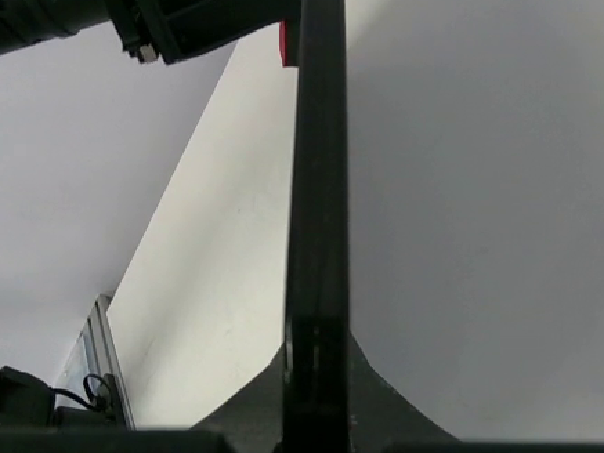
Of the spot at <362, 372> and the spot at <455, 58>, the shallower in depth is the spot at <362, 372>.
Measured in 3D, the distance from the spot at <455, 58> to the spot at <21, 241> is 67.5cm.
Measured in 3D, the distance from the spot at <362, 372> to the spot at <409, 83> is 33.2cm.
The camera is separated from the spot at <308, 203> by 8.3cm.
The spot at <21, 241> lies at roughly 79.2cm from the camera.
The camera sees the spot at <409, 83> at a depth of 40.1cm.
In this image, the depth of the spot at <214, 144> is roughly 70.2cm.
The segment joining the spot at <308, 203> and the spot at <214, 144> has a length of 63.7cm.
